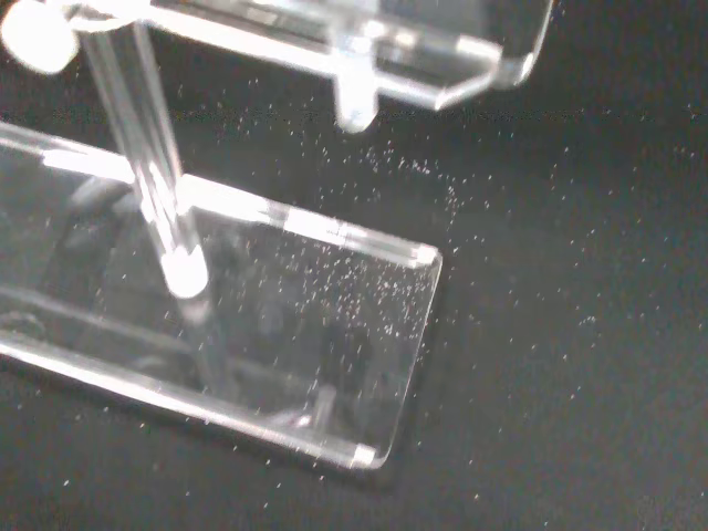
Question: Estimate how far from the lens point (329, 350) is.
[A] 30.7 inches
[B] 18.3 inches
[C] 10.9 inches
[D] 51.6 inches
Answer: C

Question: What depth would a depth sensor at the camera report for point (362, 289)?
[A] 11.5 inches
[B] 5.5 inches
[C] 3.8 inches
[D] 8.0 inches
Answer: A

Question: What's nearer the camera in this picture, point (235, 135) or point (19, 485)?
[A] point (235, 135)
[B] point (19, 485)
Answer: B

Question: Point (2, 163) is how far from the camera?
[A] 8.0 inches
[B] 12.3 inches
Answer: B

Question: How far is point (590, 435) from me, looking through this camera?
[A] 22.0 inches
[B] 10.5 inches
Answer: B

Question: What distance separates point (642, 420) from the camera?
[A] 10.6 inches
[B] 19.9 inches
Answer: A

